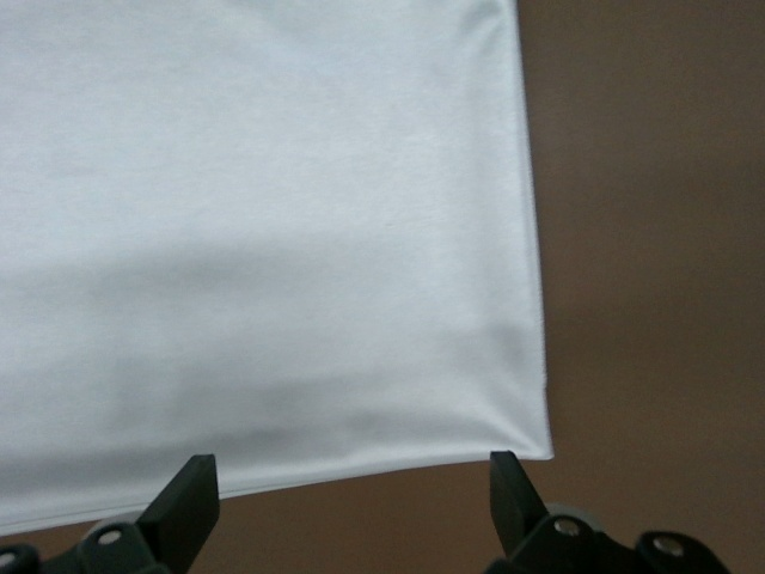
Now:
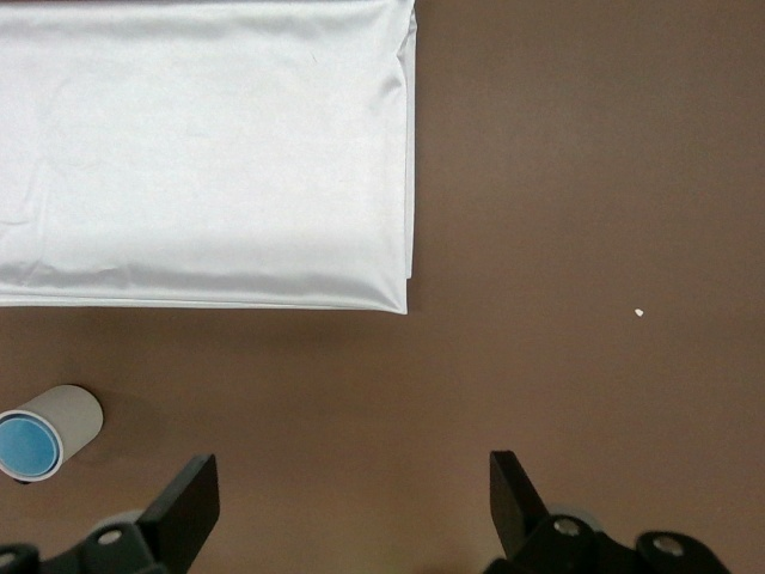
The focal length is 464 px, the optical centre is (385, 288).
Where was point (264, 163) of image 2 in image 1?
[230, 211]
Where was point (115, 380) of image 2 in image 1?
out of view
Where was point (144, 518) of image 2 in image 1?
on the gripper
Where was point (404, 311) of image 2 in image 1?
[547, 454]
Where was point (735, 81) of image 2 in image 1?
out of view
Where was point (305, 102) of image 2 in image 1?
[298, 75]
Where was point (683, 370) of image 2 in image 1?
out of view
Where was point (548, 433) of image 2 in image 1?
out of view
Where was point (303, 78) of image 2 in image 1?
[287, 26]
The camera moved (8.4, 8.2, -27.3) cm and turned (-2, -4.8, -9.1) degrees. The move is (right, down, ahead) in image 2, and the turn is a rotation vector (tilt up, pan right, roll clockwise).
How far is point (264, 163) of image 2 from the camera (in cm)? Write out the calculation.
Same point in image 1: (230, 211)
Lens distortion: small
Corrected for the turn = (230, 211) rotated by (2, 4.8, 9.1) degrees = (286, 176)
Disparity in x = 286 - 264 = 22 px
Pixels from centre = 286 - 385 = -99 px
Depth = (focal length · move right - pixels from centre · move ahead) / disparity = (464 · 8.4 - (-99) · (-27.3)) / 22 = (3897.6 - 2702.7) / 22 = 1194.9 / 22 = 54.3 cm
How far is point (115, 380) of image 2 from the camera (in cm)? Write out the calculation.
Same point in image 1: out of view, so can't triangulate
Depth ≈ 61.9 cm
